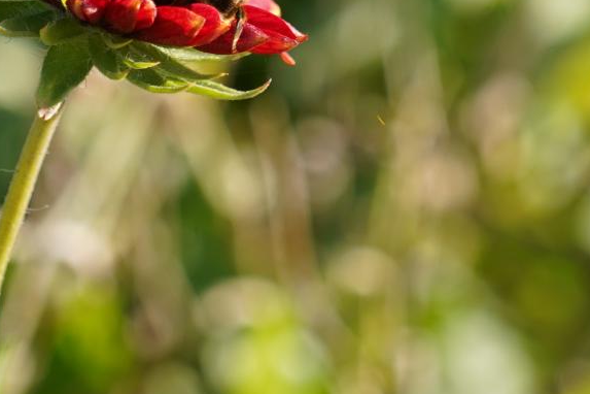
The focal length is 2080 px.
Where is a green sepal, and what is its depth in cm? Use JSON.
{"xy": [194, 87], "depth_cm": 23.9}
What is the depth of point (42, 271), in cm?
36.7
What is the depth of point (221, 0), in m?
0.247
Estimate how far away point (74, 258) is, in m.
0.366
